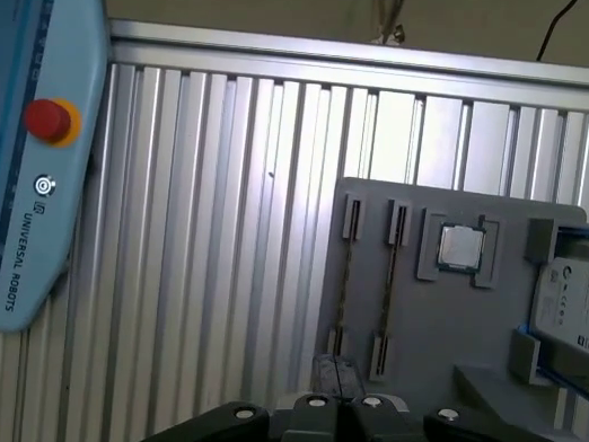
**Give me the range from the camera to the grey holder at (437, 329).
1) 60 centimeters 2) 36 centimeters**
2)

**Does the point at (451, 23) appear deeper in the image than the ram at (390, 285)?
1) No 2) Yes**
2)

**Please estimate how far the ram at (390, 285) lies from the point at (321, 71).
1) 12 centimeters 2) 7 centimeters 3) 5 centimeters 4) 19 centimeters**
4)

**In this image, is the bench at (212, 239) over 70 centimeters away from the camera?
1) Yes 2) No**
2)

